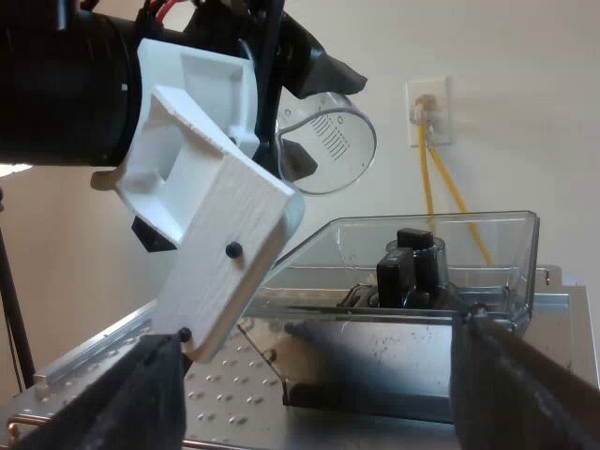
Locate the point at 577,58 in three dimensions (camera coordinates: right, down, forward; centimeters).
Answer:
(44.8, -29.5, 96.2)

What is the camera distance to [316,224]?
3.859 ft

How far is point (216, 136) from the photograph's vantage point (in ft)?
0.664

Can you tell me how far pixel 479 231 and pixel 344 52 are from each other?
79.7cm

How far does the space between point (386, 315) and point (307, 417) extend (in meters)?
0.073

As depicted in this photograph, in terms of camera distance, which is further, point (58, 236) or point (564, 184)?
point (58, 236)

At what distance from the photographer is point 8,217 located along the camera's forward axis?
4.754 feet

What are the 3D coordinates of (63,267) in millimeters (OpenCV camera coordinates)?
(-608, 79, 1430)

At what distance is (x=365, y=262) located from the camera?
39.7cm

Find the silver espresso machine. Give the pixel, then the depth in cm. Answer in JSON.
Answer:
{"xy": [225, 384], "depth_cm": 31.6}

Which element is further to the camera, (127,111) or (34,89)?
(127,111)

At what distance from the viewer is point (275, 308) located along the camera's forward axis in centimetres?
26.1

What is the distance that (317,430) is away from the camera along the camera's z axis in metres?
0.262

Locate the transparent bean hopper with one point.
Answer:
(487,253)

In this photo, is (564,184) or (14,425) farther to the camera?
(564,184)

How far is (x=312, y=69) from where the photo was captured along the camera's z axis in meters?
0.252

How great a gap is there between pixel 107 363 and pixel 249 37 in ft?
0.754

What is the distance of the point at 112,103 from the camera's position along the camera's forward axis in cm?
21.5

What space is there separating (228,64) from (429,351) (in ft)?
0.473
